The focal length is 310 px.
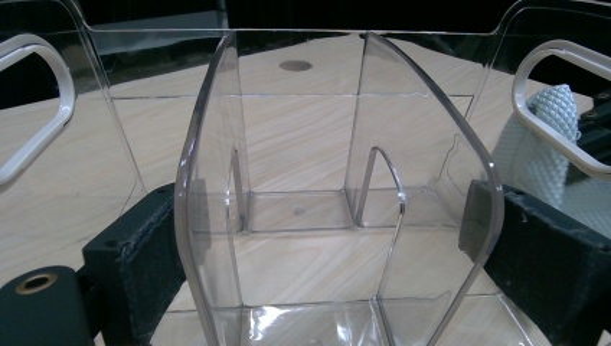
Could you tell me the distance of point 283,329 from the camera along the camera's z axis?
164mm

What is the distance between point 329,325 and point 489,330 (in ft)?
0.298

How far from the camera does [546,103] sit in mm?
145

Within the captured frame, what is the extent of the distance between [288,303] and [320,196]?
0.308 ft

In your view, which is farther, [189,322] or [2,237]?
[2,237]

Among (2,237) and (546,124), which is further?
(2,237)

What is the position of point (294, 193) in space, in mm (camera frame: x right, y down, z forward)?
(-9, 17, 258)

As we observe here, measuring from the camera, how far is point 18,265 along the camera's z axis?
0.199 metres

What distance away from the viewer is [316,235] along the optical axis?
225 millimetres

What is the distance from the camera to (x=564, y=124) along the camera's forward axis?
0.450ft

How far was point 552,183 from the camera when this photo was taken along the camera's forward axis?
0.142m

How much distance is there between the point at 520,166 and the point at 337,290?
0.397ft

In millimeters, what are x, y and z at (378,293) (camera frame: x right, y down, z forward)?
(41, 68, 175)

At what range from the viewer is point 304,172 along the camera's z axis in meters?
0.279

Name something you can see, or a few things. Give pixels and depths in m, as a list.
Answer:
- cloth [548,121]: 0.142 m

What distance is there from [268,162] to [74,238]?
6.12 inches

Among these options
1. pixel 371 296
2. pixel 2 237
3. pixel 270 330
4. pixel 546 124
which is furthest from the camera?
pixel 2 237

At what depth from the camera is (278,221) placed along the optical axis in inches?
9.23
